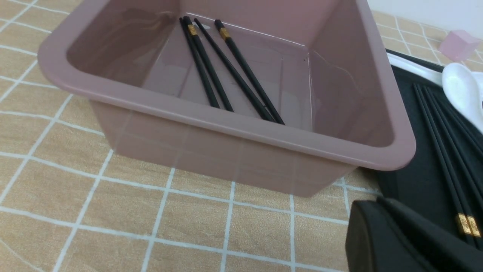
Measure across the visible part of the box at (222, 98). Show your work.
True size ≈ 20.7 cm
Edges: (87, 98), (401, 98)
Size in pixels = 401 - 87 = 314 px
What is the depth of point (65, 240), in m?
0.209
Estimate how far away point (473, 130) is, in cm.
38.9
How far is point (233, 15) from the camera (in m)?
0.417
